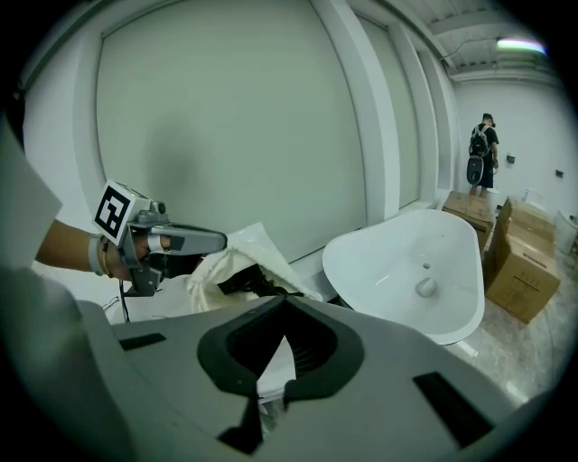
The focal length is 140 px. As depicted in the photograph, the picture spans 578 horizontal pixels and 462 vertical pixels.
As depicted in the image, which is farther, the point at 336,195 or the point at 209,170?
the point at 336,195

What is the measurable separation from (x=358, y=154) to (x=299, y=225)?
66.8 centimetres

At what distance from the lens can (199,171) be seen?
1.810 feet

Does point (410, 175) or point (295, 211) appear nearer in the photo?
point (295, 211)

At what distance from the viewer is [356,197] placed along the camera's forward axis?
3.139 feet

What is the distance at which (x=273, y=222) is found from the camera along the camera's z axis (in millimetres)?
775

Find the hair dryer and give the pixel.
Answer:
[242, 282]

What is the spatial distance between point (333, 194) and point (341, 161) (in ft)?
0.74

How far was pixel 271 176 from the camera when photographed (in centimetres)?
68.6

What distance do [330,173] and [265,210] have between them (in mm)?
479

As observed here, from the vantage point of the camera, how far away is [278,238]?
0.82m

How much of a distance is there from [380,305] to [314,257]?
567mm

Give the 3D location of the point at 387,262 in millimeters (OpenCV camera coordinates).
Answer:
(794, 258, 937)

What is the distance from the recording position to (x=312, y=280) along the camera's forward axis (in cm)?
76.7

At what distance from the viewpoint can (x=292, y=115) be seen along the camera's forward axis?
0.61 meters

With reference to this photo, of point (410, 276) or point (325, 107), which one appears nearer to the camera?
point (325, 107)

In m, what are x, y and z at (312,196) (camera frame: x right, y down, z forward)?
(0.143, -0.208, 0.816)

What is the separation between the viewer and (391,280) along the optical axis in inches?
34.58
